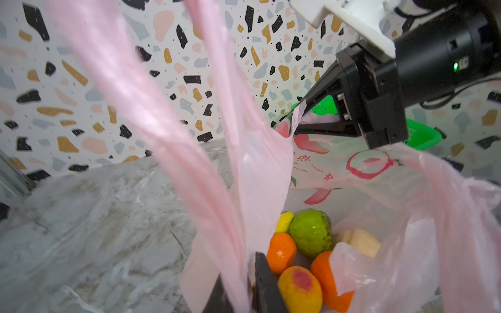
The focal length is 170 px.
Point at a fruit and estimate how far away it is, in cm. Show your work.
Location: (310, 233)
Edge pixels: (294, 240), (330, 224)
Span in the image = √((330 − 294)² + (240 − 224)²) = 39 px
Physical span ≈ 6.6 cm
Distance = focal length × physical span / span in the image = 170 × 6.6 / 39 = 28.8 cm
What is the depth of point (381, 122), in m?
0.14
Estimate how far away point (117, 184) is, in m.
0.48
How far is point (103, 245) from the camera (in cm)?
35.3
